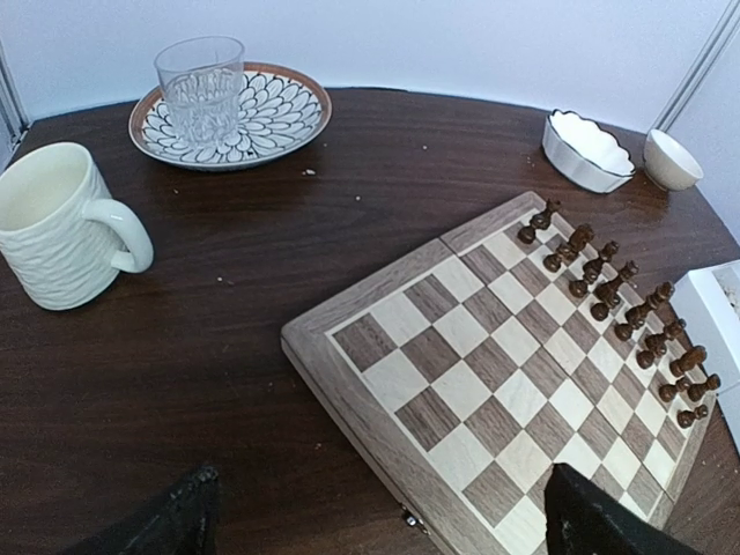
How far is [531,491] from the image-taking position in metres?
0.20

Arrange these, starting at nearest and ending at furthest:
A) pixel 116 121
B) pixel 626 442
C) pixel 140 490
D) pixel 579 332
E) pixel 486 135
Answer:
pixel 140 490 < pixel 626 442 < pixel 579 332 < pixel 116 121 < pixel 486 135

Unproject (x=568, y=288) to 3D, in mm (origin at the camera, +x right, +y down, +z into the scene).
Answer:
(158, 0, 303)

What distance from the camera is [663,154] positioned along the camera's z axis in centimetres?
46.5

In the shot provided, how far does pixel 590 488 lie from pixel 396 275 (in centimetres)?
21.1

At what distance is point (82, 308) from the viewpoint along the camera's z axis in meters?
0.23

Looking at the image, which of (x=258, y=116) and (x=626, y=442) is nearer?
(x=626, y=442)

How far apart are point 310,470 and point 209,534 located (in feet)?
0.45

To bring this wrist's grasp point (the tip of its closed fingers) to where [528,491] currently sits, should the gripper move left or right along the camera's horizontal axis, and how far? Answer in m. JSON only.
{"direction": "right", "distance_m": 0.089}

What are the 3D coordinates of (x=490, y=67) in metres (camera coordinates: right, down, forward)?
(0.168, -0.338, 0.514)

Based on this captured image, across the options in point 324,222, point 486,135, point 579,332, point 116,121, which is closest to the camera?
point 579,332

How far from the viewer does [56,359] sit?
20.8 centimetres

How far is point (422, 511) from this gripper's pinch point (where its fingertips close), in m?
0.12

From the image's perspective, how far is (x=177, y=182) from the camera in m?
0.32

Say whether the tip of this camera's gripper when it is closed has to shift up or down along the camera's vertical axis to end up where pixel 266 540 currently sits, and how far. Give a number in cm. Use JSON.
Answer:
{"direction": "down", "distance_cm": 9.0}

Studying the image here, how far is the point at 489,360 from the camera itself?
0.25 metres

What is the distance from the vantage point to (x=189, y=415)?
214mm

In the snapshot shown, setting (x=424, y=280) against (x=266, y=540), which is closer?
(x=266, y=540)

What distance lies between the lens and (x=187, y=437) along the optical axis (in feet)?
0.68

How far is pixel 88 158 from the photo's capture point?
8.05 inches

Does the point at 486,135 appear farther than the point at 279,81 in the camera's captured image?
Yes

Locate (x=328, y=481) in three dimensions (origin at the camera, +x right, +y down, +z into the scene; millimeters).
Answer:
(-31, 114, 211)

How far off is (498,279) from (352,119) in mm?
261

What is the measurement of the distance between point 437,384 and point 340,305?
80 mm

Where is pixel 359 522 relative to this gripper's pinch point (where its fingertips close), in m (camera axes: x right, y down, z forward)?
(-0.014, 0.084, 0.108)

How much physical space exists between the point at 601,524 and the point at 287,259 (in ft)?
0.89

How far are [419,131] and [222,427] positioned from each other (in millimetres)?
377
